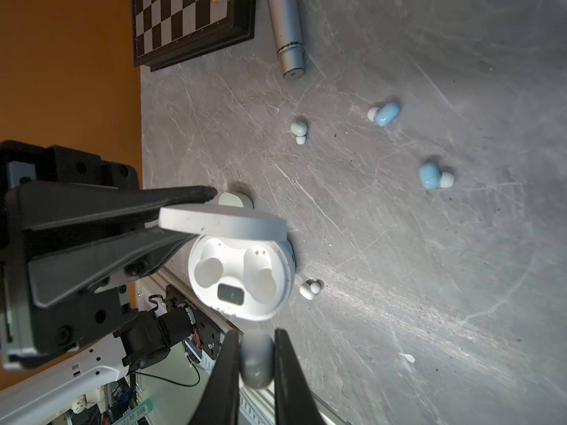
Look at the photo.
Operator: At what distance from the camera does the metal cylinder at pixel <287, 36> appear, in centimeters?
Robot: Looks like 26.1 cm.
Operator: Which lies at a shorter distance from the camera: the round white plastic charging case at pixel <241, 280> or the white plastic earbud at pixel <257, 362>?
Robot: The white plastic earbud is closer to the camera.
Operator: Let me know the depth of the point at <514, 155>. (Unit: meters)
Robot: Roughly 0.198 m.
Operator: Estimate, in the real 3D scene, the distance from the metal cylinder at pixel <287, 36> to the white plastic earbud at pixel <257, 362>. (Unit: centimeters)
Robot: Somewhere around 29.2 cm.
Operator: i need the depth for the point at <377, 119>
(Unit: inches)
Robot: Approximately 9.3 in.
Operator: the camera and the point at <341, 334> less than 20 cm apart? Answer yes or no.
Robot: no
